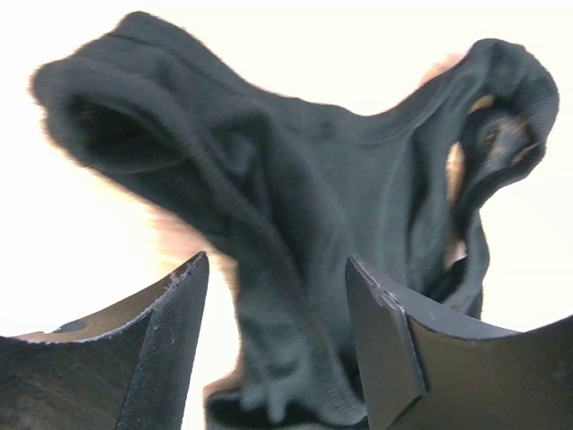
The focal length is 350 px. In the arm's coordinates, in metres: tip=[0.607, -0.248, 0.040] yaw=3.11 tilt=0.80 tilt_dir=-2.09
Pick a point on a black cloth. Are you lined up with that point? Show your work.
Black cloth: pixel (295, 185)
Going straight down, the gripper lands at: (279, 259)
Error right in the image ≈ 0.009 m
Error up in the image ≈ 0.031 m
Image right, in the arm's axes = (cos(yaw), sin(yaw)) = (cos(3.11), sin(3.11)) = (-1.000, 0.032)
Image up, in the arm's axes = (-sin(yaw), cos(yaw)) = (-0.032, -1.000)
Move = error right × image right + error up × image up = 0.009 × (-1.000, 0.032) + 0.031 × (-0.032, -1.000) = (-0.010, -0.031) m
Goal = tip + move = (0.607, -0.248) + (-0.010, -0.031) = (0.597, -0.279) m
Length of the move = √((-0.010)² + (-0.031)²) = 0.033 m
Lined up (within 0.02 m)? 0.033 ≥ 0.02, so no
